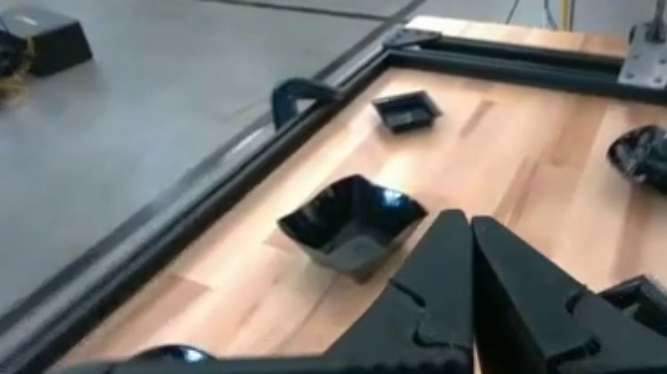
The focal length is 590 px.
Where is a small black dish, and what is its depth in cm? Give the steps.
Location: (351, 223)
Endpoints: (314, 260), (381, 187)
Size in the image = √((381 − 314)² + (260 − 187)²) = 99 px
Physical size ≈ 7.6 cm
Depth = focal length × physical size / size in the image = 590 × 7.6 / 99 = 45.3 cm
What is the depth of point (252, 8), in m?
3.629
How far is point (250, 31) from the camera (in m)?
3.314
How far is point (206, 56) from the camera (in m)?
3.046
